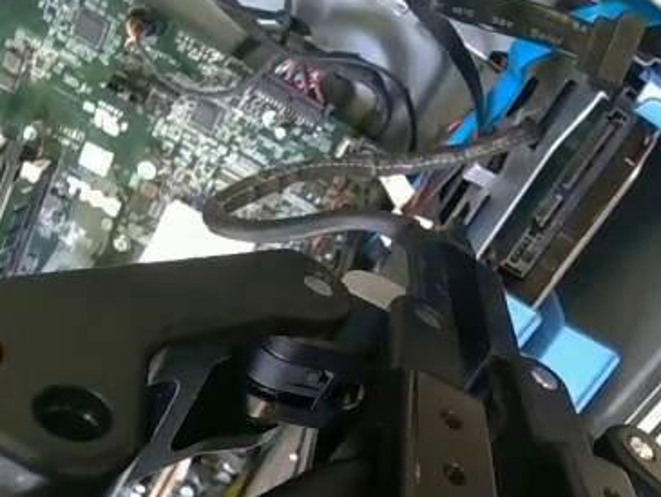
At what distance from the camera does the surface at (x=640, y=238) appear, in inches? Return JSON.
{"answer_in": 10.7}

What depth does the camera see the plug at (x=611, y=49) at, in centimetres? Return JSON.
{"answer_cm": 14.1}

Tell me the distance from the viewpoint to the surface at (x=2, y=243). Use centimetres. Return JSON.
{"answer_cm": 35.9}

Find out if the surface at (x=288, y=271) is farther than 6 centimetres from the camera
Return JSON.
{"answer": true}

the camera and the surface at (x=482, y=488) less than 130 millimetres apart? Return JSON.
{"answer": true}

